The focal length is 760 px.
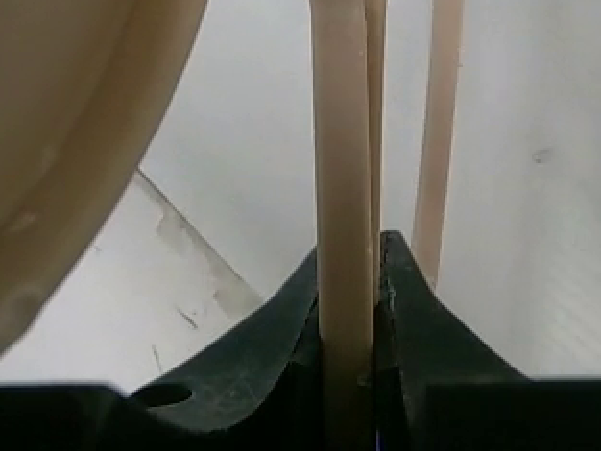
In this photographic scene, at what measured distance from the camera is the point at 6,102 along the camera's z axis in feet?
0.200

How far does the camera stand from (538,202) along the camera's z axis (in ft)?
0.795

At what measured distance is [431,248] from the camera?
264mm

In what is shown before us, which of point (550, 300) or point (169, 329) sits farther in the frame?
point (169, 329)

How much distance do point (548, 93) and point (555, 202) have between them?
0.036 meters

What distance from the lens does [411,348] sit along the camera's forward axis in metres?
0.087

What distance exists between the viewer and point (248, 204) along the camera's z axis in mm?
303

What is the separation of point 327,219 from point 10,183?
4.5 cm

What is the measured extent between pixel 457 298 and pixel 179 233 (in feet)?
0.399

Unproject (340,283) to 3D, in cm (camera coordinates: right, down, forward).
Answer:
(0.5, 0.7, 10.1)

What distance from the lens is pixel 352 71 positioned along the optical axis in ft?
0.318

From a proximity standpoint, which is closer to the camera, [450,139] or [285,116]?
[450,139]

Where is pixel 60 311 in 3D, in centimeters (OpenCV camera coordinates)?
(-10.6, 3.8, 36.1)

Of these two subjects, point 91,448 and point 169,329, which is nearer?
point 91,448

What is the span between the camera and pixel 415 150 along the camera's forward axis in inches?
10.36

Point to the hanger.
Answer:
(346, 123)

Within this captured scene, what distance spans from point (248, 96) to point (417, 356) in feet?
0.738

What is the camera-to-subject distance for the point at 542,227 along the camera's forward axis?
0.243 m
